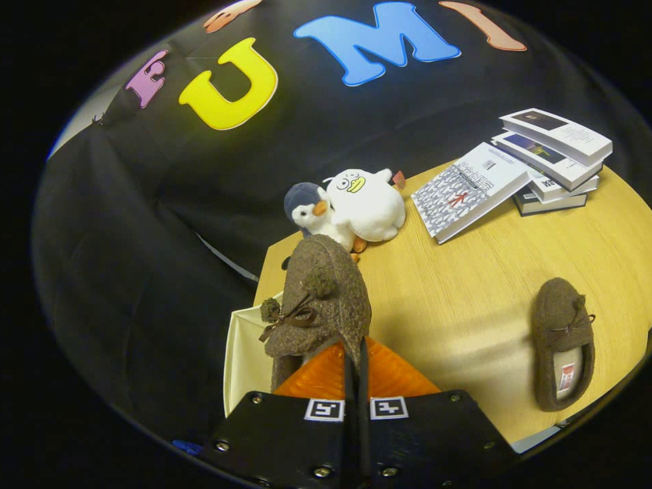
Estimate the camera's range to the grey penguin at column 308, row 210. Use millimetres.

442 millimetres.

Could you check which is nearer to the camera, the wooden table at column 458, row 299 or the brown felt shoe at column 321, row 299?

The brown felt shoe.

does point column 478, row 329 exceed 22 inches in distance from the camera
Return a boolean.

False

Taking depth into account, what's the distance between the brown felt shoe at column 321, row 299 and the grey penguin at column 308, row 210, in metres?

0.320 metres.

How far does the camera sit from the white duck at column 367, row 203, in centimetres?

44.5 centimetres.

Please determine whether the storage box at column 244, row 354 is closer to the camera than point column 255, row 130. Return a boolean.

True

